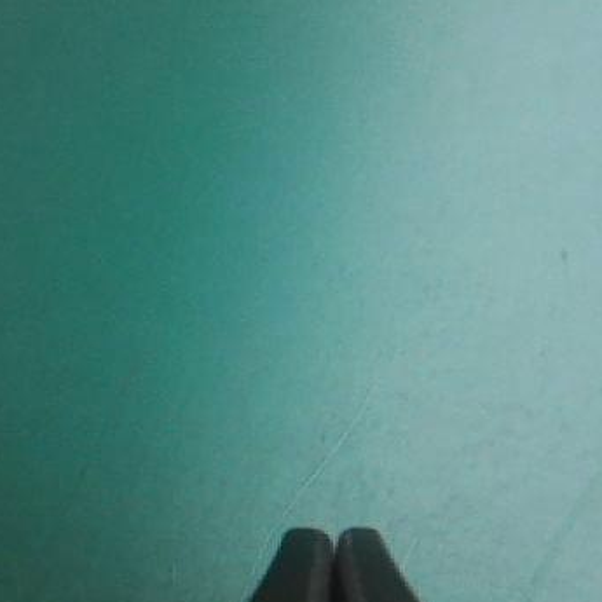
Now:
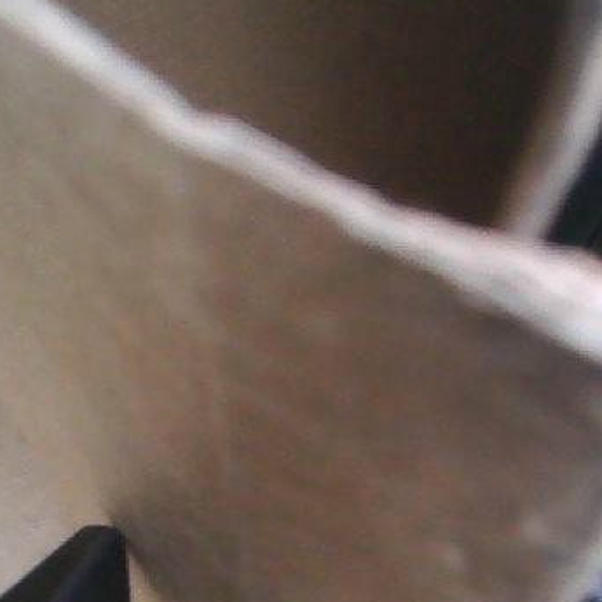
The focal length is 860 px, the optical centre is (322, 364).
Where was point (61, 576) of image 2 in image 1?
on the gripper
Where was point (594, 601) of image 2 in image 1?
on the gripper
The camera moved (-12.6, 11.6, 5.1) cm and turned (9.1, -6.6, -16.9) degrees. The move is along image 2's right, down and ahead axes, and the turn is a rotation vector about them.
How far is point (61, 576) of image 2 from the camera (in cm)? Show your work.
In image 1: it moves with the camera, so can't triangulate
Depth by eye ≈ 10.1 cm
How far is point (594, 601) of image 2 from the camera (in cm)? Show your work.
In image 1: it moves with the camera, so can't triangulate
Depth by eye ≈ 9.9 cm
